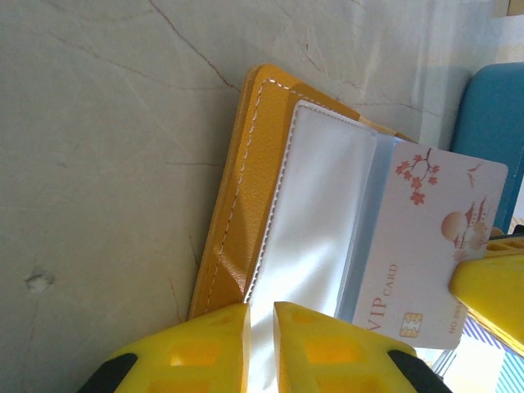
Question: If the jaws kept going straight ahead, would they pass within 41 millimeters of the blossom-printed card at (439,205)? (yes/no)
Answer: No

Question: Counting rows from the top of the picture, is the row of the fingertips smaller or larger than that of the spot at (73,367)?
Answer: The row number is smaller for the fingertips.

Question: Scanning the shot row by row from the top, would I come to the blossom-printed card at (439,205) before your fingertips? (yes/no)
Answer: Yes.

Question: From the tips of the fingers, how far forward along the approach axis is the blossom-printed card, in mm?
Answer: 49 millimeters in the pointing direction.

